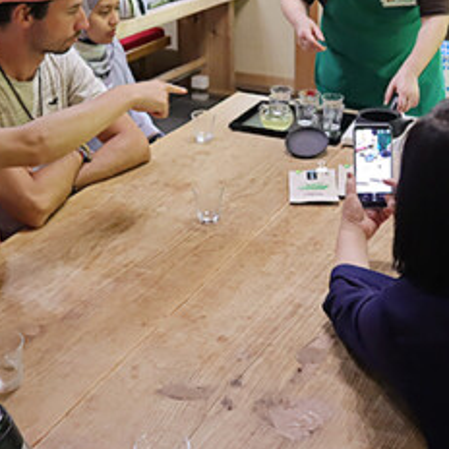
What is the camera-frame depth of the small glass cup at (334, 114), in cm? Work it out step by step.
Edges: (328, 93), (330, 136)
True size parallel to the image plane ≈ 12.4 cm
Size in the image = √((330 − 328)² + (136 − 93)²) = 43 px
Focal length ≈ 810 px
Depth = focal length × true size ÷ size in the image = 810 × 12.4 ÷ 43 = 233.6 cm
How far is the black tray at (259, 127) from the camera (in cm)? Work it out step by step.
Edges: (238, 116), (348, 129)
True size parallel to the image plane ≈ 32.6 cm
Size in the image = √((348 − 238)² + (129 − 116)²) = 111 px
Depth = focal length × true size ÷ size in the image = 810 × 32.6 ÷ 111 = 237.9 cm
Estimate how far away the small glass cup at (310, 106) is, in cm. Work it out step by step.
Edges: (308, 89), (308, 126)
True size parallel to the image plane ≈ 10.6 cm
Size in the image = 126 − 89 = 37 px
Depth = focal length × true size ÷ size in the image = 810 × 10.6 ÷ 37 = 232.1 cm
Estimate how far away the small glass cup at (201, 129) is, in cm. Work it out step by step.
Edges: (202, 110), (202, 144)
True size parallel to the image plane ≈ 9.9 cm
Size in the image = 144 − 110 = 34 px
Depth = focal length × true size ÷ size in the image = 810 × 9.9 ÷ 34 = 235.9 cm
